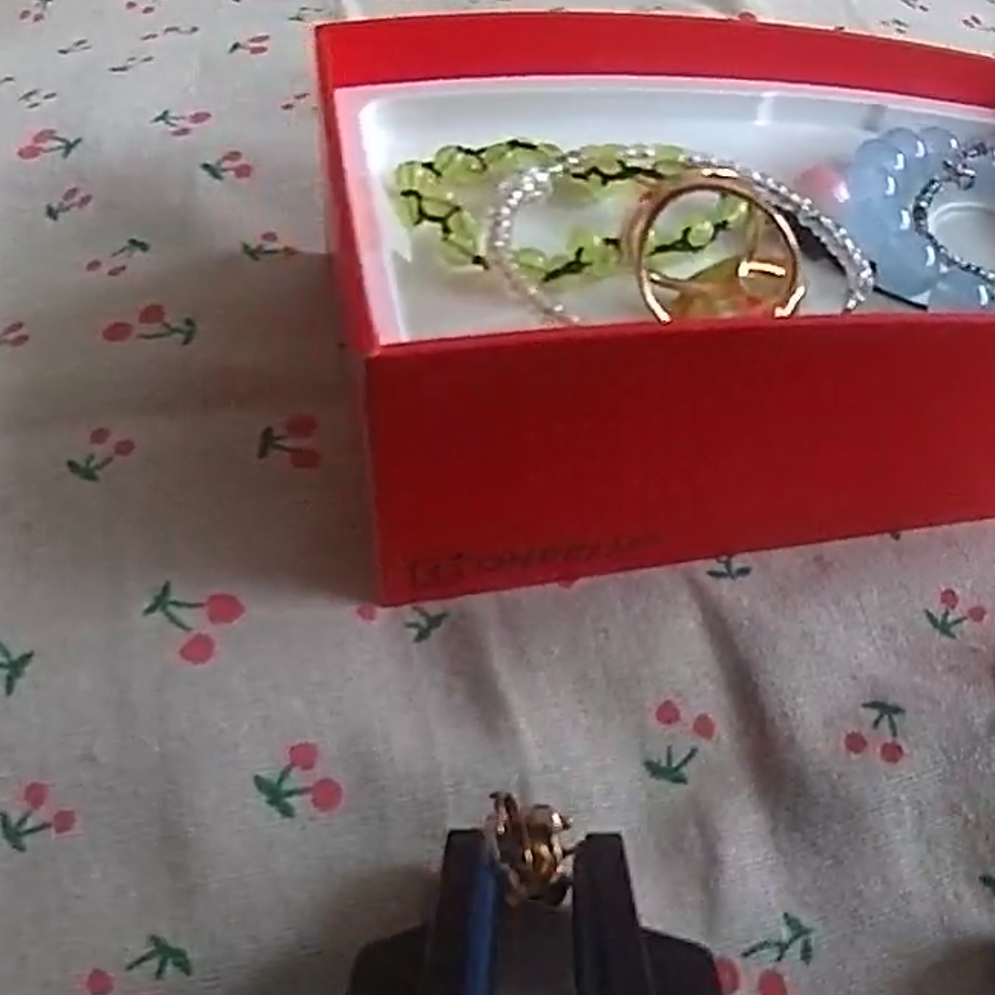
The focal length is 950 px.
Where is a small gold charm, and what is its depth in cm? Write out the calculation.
Location: (531, 836)
Edge pixels: (521, 902), (535, 803)
Apparent size = sqrt((535 - 521)**2 + (902 - 803)**2) = 100 px
Actual size ~ 1.4 cm
Depth = focal length * actual size / apparent size = 950 * 1.4 / 100 = 13.3 cm
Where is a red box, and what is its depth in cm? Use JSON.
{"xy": [522, 454], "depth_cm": 12.6}
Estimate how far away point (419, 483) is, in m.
0.13
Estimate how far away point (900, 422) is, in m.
0.14
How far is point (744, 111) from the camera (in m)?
0.17
